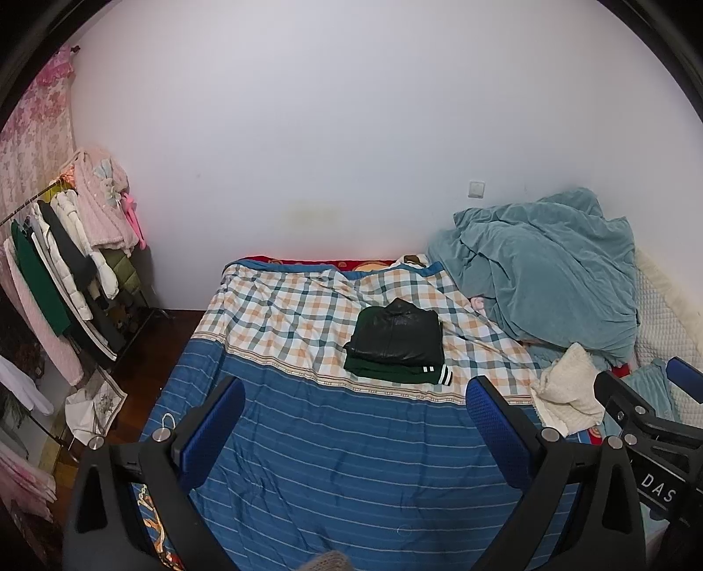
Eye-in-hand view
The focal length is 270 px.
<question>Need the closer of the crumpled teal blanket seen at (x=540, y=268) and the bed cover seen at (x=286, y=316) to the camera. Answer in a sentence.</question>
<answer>Measured from the camera, the closer of the crumpled teal blanket seen at (x=540, y=268) and the bed cover seen at (x=286, y=316) is the crumpled teal blanket.</answer>
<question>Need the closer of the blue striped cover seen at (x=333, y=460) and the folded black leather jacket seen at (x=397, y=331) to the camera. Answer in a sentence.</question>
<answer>Measured from the camera, the closer of the blue striped cover seen at (x=333, y=460) and the folded black leather jacket seen at (x=397, y=331) is the blue striped cover.</answer>
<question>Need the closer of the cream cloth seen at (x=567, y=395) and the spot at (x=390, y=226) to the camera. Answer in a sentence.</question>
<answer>Measured from the camera, the closer of the cream cloth seen at (x=567, y=395) and the spot at (x=390, y=226) is the cream cloth seen at (x=567, y=395).</answer>
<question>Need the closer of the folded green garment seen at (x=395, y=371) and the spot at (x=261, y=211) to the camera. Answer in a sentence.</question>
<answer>Measured from the camera, the closer of the folded green garment seen at (x=395, y=371) and the spot at (x=261, y=211) is the folded green garment seen at (x=395, y=371).</answer>
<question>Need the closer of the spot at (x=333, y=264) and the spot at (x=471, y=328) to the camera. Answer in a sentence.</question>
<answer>Measured from the camera, the closer of the spot at (x=333, y=264) and the spot at (x=471, y=328) is the spot at (x=471, y=328).</answer>
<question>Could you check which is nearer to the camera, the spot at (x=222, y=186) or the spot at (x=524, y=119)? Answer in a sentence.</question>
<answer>Between the spot at (x=222, y=186) and the spot at (x=524, y=119), the lens is nearest to the spot at (x=524, y=119).</answer>
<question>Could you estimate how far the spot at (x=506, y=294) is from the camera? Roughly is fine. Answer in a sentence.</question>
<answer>The camera is separated from the spot at (x=506, y=294) by 34 inches.</answer>
